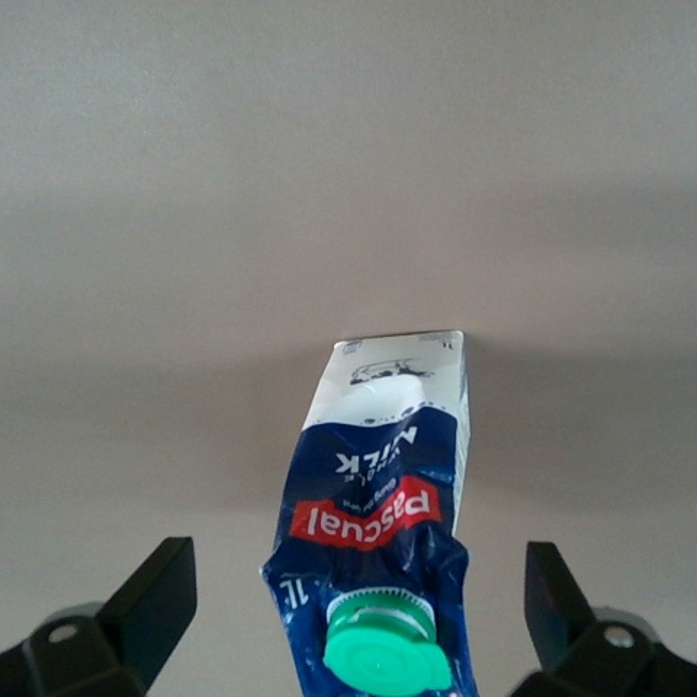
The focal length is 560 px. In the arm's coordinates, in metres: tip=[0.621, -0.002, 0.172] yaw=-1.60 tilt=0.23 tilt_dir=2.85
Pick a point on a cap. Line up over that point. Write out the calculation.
Cap: pixel (386, 648)
Where the gripper would land: (365, 555)
Error right in the image ≈ 0.007 m
Error up in the image ≈ -0.013 m
Image right, in the arm's axes = (cos(yaw), sin(yaw)) = (cos(-1.60), sin(-1.60)) = (-0.029, -1.000)
Image up, in the arm's axes = (-sin(yaw), cos(yaw)) = (1.000, -0.029)
Move = error right × image right + error up × image up = 0.007 × (-0.029, -1.000) + (-0.013) × (1.000, -0.029) = (-0.013, -0.007) m
Goal = tip + move = (0.621, -0.002) + (-0.013, -0.007) = (0.608, -0.009) m
Distance to move = √((-0.013)² + (-0.007)²) = 0.015 m
Already lined up (within 0.02 m)? 0.015 < 0.02, so yes
